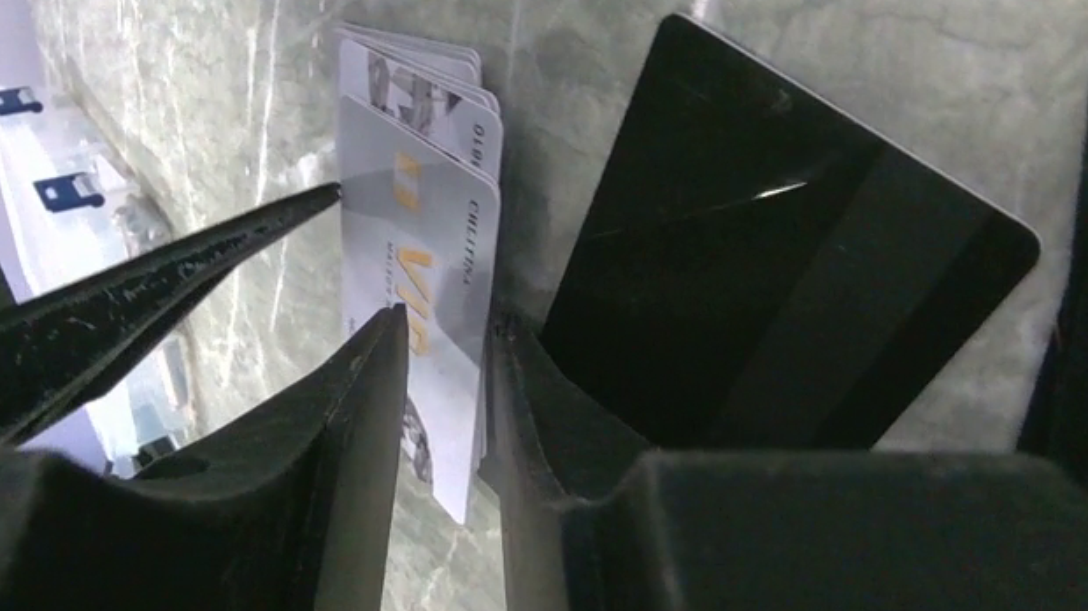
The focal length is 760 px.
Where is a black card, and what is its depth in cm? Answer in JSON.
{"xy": [790, 269], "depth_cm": 10.0}
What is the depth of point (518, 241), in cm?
14.5
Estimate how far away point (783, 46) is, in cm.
9.3
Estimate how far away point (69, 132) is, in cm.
40.8
